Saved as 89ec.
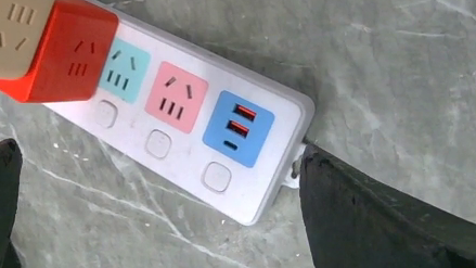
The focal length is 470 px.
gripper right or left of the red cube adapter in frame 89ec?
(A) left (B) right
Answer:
(B)
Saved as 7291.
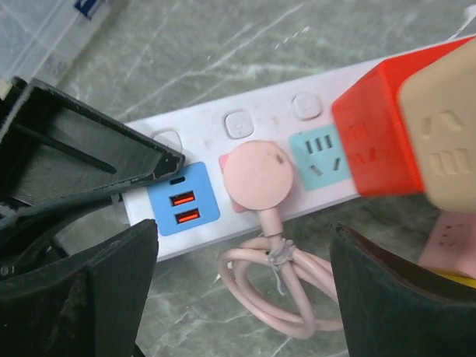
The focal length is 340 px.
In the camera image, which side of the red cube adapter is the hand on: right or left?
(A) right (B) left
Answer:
(B)
